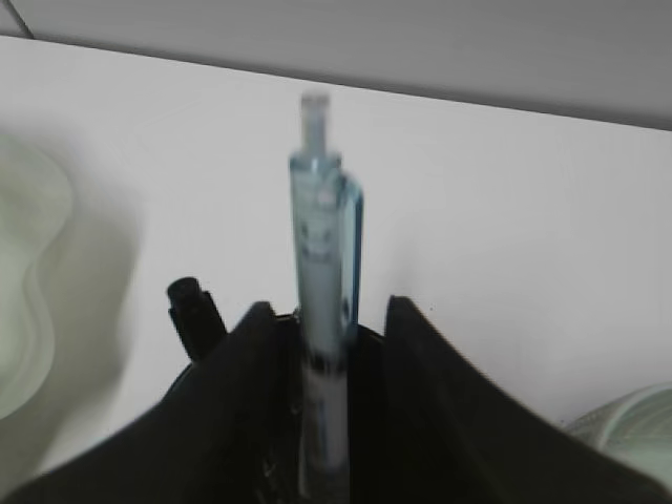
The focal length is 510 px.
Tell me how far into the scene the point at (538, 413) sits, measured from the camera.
About 0.227 m.
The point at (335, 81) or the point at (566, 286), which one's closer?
The point at (566, 286).
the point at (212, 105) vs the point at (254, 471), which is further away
The point at (212, 105).
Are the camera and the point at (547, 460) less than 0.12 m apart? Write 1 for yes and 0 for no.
1
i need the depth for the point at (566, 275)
About 0.255 m.
